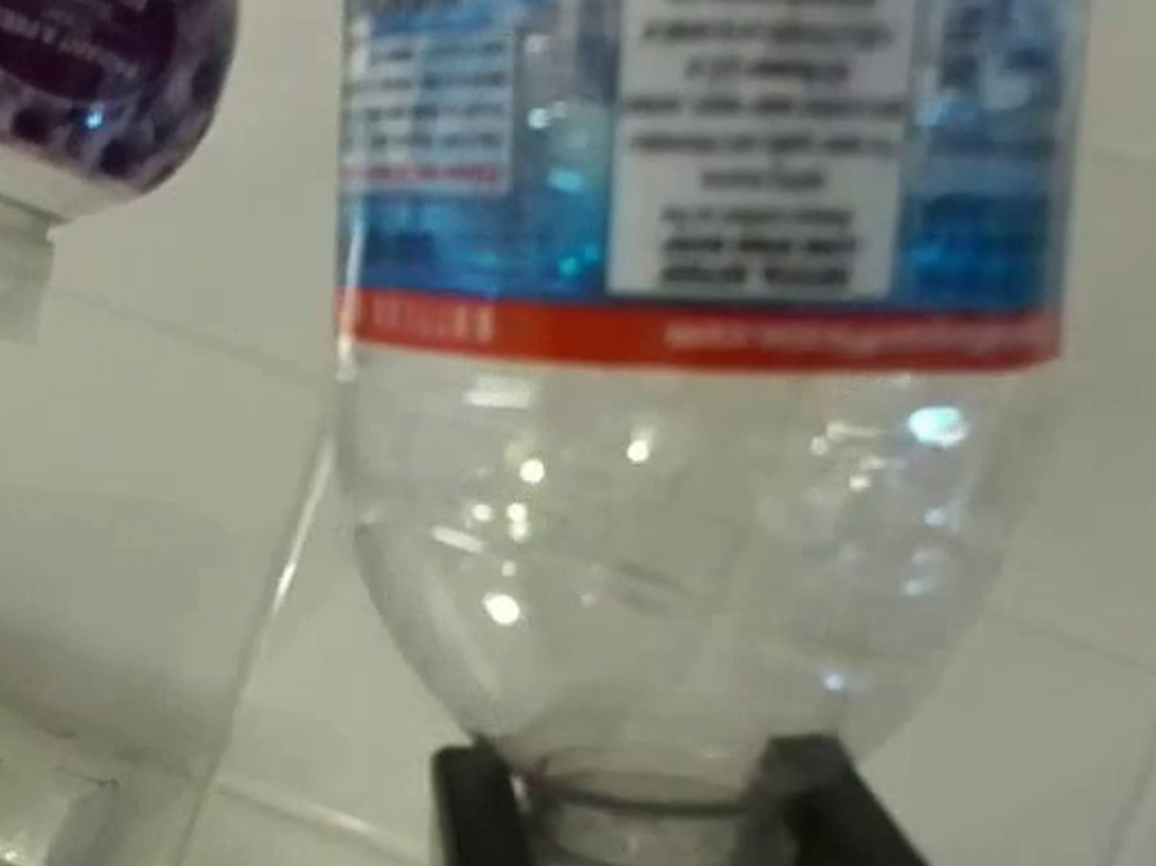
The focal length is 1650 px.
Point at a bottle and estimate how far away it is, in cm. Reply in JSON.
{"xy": [708, 25], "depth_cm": 11.1}
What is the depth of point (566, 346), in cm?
11.9
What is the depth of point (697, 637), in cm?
13.1
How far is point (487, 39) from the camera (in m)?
0.117
